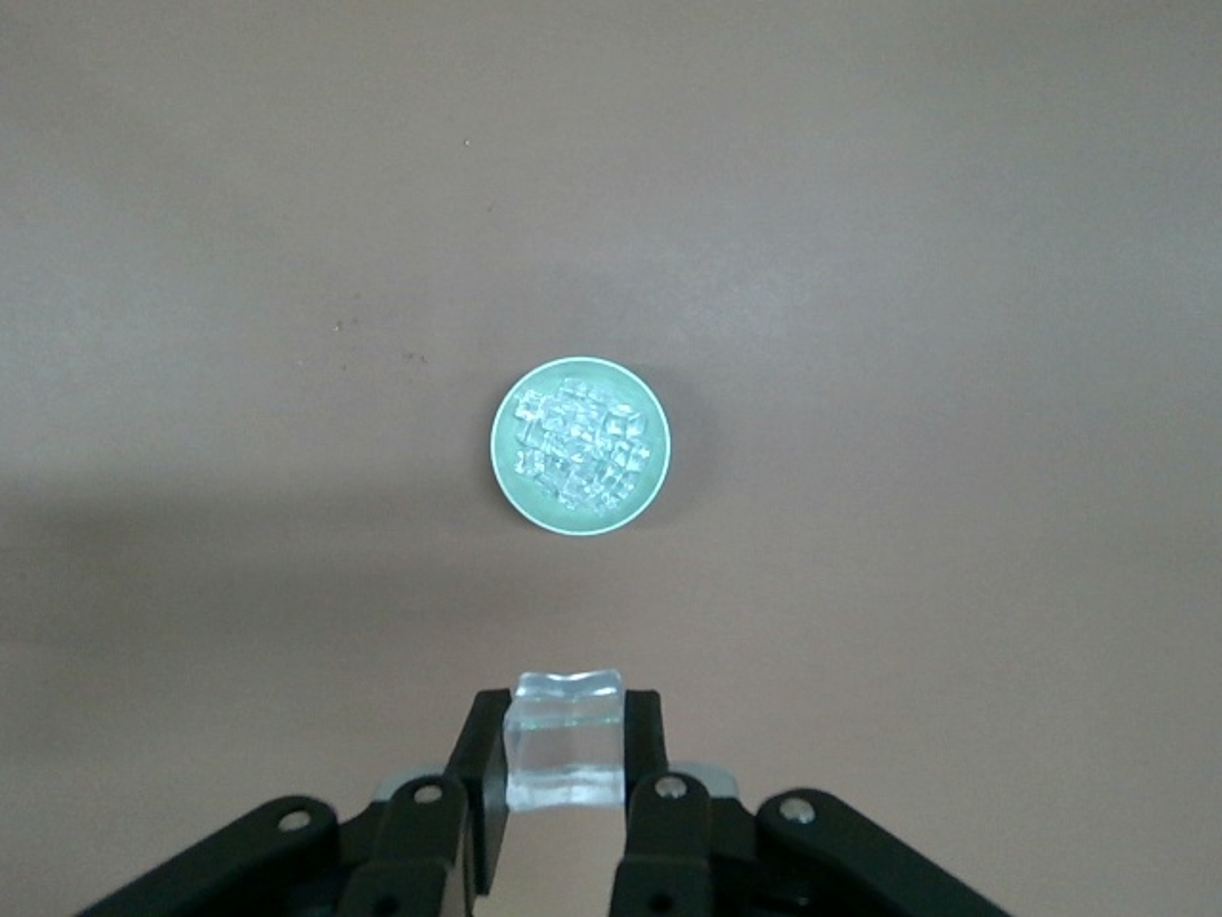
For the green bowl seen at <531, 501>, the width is 135 millimeters.
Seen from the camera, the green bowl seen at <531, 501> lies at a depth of 575 millimeters.
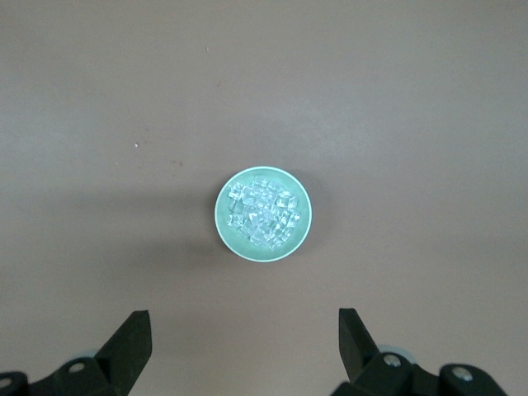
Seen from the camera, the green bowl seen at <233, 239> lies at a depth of 461 millimeters.
